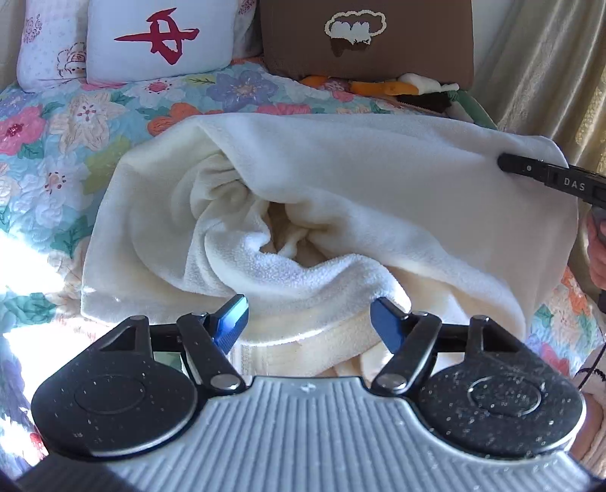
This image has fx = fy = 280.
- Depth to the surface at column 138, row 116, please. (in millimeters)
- 397mm
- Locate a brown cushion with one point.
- column 364, row 38
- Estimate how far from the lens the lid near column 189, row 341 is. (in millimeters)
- This photo doesn't show any lid.
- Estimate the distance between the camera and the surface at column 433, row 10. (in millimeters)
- 524mm
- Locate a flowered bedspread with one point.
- column 76, row 125
